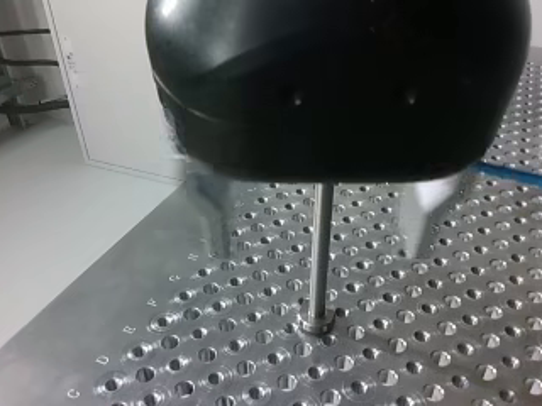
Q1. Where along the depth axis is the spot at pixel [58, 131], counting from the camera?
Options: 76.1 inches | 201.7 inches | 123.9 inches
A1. 76.1 inches

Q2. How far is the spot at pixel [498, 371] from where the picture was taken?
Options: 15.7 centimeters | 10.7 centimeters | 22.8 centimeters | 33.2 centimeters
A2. 22.8 centimeters

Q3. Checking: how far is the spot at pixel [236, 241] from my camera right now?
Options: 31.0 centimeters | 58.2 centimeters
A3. 31.0 centimeters

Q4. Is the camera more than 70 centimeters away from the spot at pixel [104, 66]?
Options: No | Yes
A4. Yes

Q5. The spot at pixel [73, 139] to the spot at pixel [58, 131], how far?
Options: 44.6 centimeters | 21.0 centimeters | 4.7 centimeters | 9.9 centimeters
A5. 9.9 centimeters

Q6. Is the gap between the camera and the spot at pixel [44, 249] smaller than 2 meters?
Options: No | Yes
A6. Yes

